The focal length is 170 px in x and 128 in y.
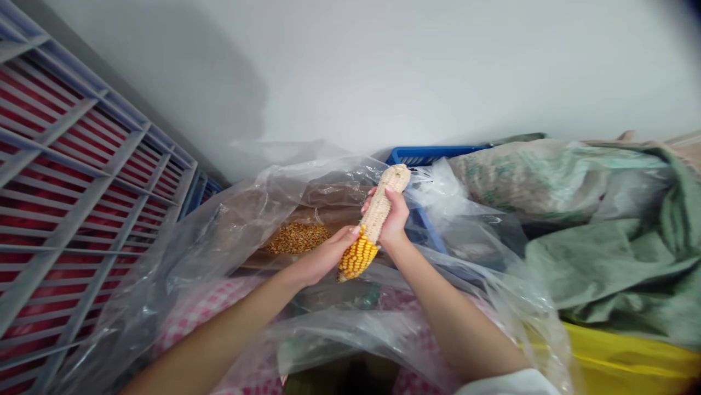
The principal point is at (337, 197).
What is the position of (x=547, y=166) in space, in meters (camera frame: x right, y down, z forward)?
(0.427, -0.084, 0.350)

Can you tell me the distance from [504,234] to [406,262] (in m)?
0.27

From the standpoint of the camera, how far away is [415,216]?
0.40 metres

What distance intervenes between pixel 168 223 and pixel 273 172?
0.24 metres

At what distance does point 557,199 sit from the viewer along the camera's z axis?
32.7 cm

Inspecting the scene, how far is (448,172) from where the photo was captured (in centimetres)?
47.1

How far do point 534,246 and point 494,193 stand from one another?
17.0 centimetres

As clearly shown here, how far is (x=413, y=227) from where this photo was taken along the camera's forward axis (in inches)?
15.30

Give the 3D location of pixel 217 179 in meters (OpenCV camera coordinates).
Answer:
(-0.438, -0.083, 0.622)

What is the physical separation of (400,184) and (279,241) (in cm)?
60.0

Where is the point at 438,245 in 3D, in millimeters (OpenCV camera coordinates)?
(202, 130, 348)

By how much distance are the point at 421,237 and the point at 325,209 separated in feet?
1.17

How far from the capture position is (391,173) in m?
0.25

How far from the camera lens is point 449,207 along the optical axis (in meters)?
0.41

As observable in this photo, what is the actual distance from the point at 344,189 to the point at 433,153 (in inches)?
14.08

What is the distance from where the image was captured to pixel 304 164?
0.940 feet

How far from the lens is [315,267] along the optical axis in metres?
0.20

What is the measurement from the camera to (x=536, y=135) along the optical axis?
0.51m
